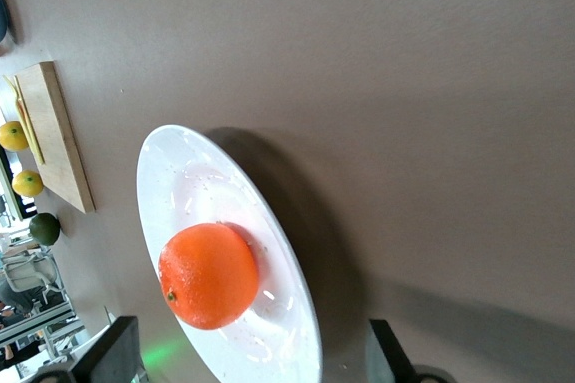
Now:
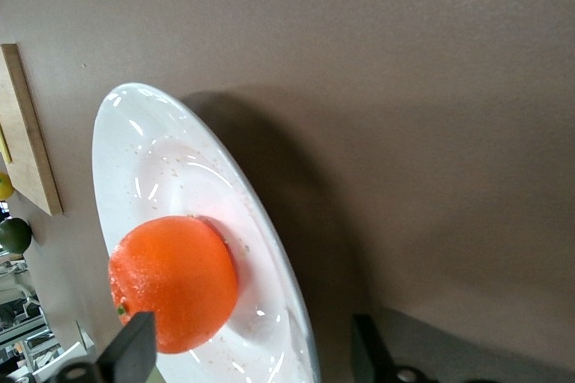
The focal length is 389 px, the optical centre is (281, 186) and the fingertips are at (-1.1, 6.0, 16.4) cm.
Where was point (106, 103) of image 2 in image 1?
[152, 136]
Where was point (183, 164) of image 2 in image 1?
[212, 181]
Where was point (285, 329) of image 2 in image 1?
[295, 311]
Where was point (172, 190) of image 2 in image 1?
[203, 201]
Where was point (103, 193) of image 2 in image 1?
[146, 203]
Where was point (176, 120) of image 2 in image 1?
[206, 151]
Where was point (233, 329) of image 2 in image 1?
[254, 312]
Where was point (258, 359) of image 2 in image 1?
[274, 334]
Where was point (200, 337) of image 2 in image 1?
[231, 317]
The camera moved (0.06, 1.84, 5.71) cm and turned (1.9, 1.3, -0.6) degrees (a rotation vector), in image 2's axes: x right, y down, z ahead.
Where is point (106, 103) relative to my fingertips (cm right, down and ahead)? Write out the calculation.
In image 1: (152, 136)
Lens distortion: small
With the camera's turn undone = (152, 136) rotated by (-1.9, -1.3, 0.6) degrees = (143, 147)
Shift in y = 147 - 103 = 44 px
Pixels from centre = 147 - 186 = -39 px
Depth = (focal length * move down - pixels from centre * move ahead) / shift = (389 * 1.84 - (-39) * 5.71) / 44 = (715.76 - (-222.69)) / 44 = 938.45 / 44 = 21.3 cm
Right of the camera = (x - centre x) * depth / focal length = (106 - 281) * 21.3 / 389 = -9.6 cm
Down from the camera = (y - centre y) * depth / focal length = (103 - 186) * 21.3 / 389 = -4.5 cm
Offset = (right, down, depth) - fingertips = (-9.6, -4.5, 21.3) - (-1.1, 6.0, 16.4) = (-8.5, -10.5, 4.9) cm
Between the fingers? no
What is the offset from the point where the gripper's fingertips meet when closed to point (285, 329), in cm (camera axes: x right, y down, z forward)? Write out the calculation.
In image 1: (295, 311)
Lens distortion: small
With the camera's turn undone = (295, 311) rotated by (-1.9, -1.3, 0.6) degrees = (285, 325)
Shift in y = 325 - 329 = -4 px, too small to triangulate
Estimated depth ≈ 18.9 cm
Right of the camera = (x - centre x) * depth / focal length = (285 - 281) * 18.9 / 389 = 0.2 cm
Down from the camera = (y - centre y) * depth / focal length = (329 - 186) * 18.9 / 389 = 6.9 cm
Offset = (right, down, depth) - fingertips = (0.2, 6.9, 18.9) - (-1.1, 6.0, 16.4) = (1.3, 0.9, 2.5) cm
Between the fingers? no
